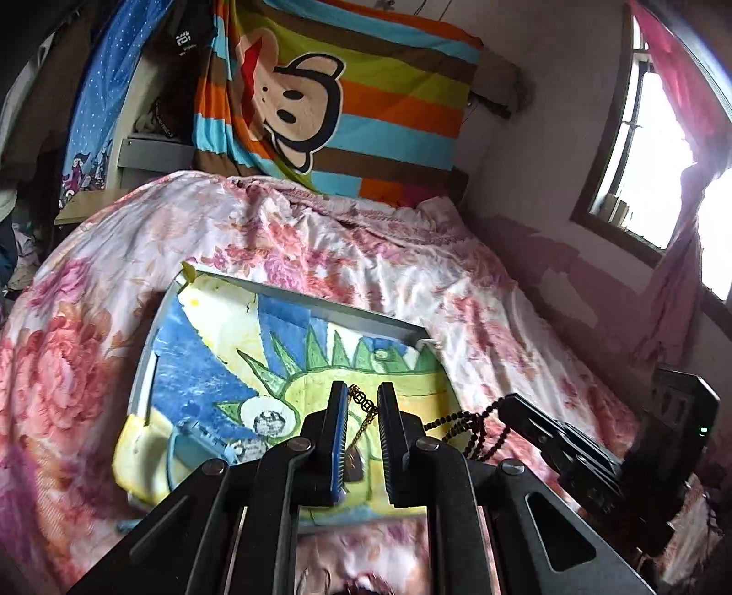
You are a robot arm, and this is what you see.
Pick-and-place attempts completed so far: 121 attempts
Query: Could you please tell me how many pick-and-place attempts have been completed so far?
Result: So far, 121 attempts have been completed.
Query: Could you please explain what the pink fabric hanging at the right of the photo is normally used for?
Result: It is a curtain, normally used to block light and give privacy.
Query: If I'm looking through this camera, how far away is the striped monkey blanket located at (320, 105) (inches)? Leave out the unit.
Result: 43.4
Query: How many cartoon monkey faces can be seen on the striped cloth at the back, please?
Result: There is one cartoon monkey face on the striped cloth.
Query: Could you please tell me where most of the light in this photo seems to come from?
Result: Daylight from the right.
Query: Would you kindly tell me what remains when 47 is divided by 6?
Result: The remainder is 5, since 6 times 7 is 42.
